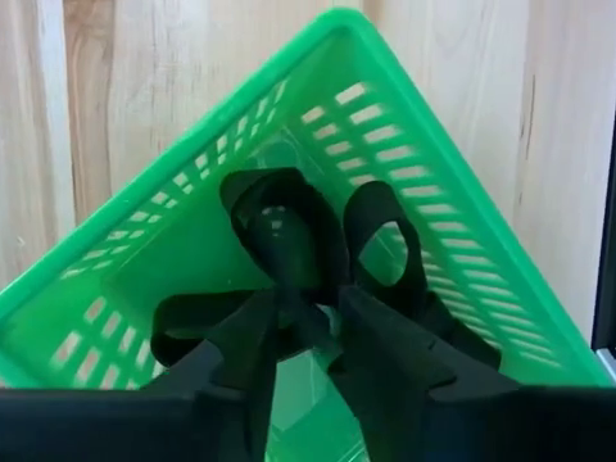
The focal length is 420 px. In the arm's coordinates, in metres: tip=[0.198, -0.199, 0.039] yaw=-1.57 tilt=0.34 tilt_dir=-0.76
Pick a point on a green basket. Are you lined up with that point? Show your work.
Green basket: at (327, 114)
Where the gripper would land: (271, 272)
Offset right in the image ≈ 0.012 m
Offset up in the image ≈ 0.053 m
Image right, in the arm's axes = (cos(yaw), sin(yaw)) = (cos(-1.57), sin(-1.57)) = (0.001, -1.000)
Image up, in the arm's axes = (-sin(yaw), cos(yaw)) = (1.000, 0.001)
Move = offset right × image right + offset up × image up = 0.012 × (0.001, -1.000) + 0.053 × (1.000, 0.001) = (0.053, -0.012) m
New position = tip + move = (0.198, -0.199) + (0.053, -0.012) = (0.251, -0.211) m
Distance to move = √(0.053² + (-0.012)²) = 0.054 m
Lined up (within 0.02 m)? 0.054 ≥ 0.02, so no
